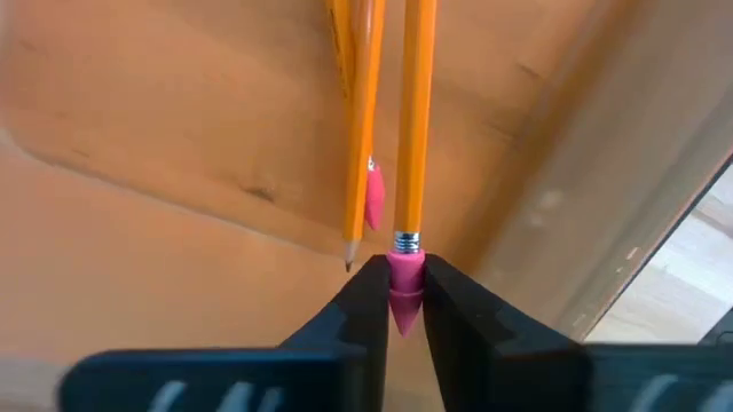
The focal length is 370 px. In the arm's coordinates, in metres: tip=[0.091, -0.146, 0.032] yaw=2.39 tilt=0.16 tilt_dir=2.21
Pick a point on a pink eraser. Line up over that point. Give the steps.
Pink eraser: at (375, 182)
Where the gripper would land: (410, 270)
Gap right in the picture ~ -0.003 m
Gap up in the picture ~ 0.012 m
Picture right, in the arm's axes = (cos(yaw), sin(yaw)) = (cos(2.39), sin(2.39)) = (-0.731, 0.683)
Picture up, in the arm's axes = (-sin(yaw), cos(yaw)) = (-0.683, -0.731)
Move = gap right * picture right + gap up * picture up = -0.003 * (-0.731, 0.683) + 0.012 * (-0.683, -0.731) = (-0.006, -0.011) m
Target = tip + move = (0.091, -0.146) + (-0.006, -0.011) = (0.085, -0.157) m
Length of the move = sqrt((-0.006)**2 + (-0.011)**2) = 0.013 m
Lined up before the move (within 0.02 m)? 0.013 < 0.02, so yes
